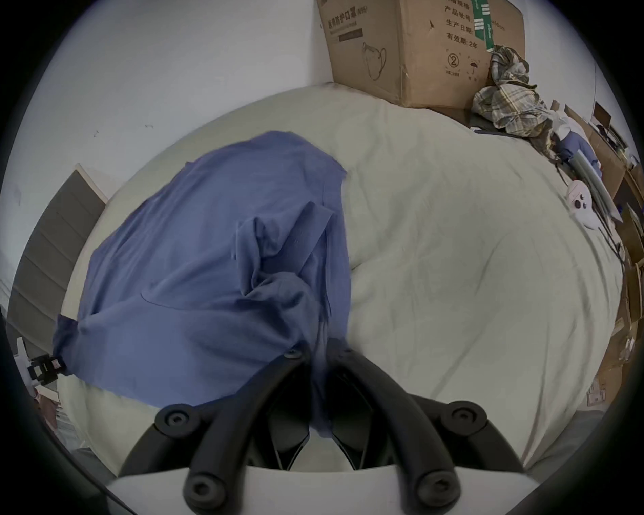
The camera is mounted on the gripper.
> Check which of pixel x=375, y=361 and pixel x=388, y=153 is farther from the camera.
pixel x=388, y=153
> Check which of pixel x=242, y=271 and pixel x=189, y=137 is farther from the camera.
pixel x=189, y=137
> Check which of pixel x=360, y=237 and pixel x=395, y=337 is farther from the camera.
pixel x=360, y=237
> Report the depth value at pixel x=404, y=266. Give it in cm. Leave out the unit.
13.5
